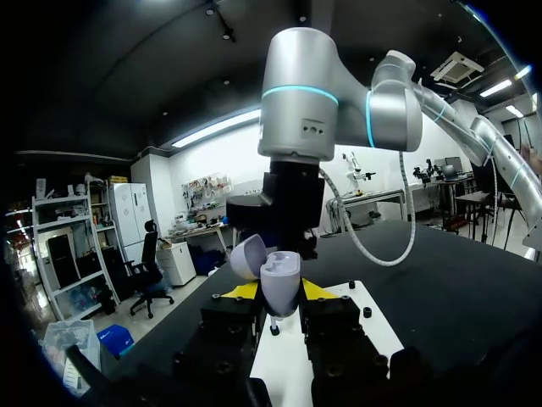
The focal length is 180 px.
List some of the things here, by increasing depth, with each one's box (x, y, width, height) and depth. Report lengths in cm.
- black office chair: [124, 220, 50, 98]; 160.0 cm
- white drawer cabinet: [156, 242, 40, 44]; 221.3 cm

